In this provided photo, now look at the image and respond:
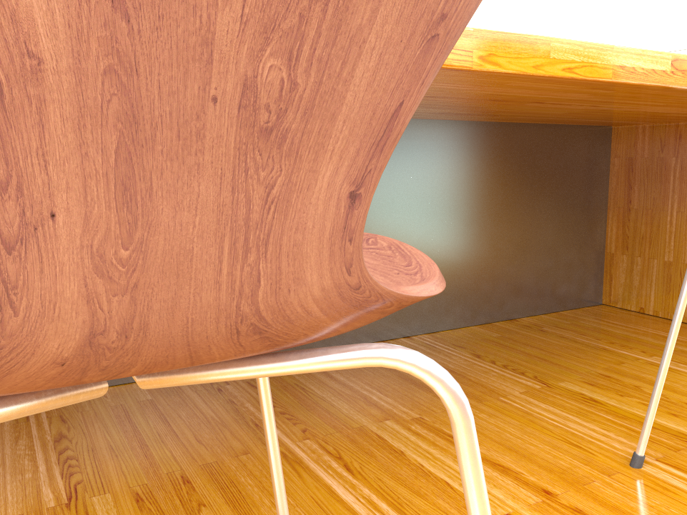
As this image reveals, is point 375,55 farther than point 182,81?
Yes

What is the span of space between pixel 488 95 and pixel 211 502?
738 mm

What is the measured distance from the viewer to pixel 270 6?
0.23 metres

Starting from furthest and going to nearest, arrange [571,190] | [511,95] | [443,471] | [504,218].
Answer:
[571,190]
[504,218]
[511,95]
[443,471]

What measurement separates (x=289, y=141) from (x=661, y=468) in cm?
93

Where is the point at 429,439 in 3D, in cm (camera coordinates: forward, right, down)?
(105, 14, 30)

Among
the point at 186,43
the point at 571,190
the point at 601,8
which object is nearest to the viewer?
the point at 186,43

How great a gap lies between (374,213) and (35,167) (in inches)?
53.5

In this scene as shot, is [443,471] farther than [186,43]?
Yes

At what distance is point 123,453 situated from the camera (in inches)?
39.3

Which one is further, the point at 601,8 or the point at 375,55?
the point at 601,8

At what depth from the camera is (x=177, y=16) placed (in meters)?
0.21

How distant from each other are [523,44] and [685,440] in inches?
27.9

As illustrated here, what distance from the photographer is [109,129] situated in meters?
0.21

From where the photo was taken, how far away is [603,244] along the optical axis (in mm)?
1983

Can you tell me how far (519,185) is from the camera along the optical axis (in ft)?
5.83

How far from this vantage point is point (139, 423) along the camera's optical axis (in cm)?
111

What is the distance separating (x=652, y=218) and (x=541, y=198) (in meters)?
0.33

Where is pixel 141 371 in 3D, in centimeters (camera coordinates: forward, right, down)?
(26, -8, 5)

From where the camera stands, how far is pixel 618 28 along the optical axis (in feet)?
32.5

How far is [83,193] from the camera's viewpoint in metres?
0.22

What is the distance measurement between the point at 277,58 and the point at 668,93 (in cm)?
95

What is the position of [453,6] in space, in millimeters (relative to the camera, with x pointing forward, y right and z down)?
(272, 47, -108)
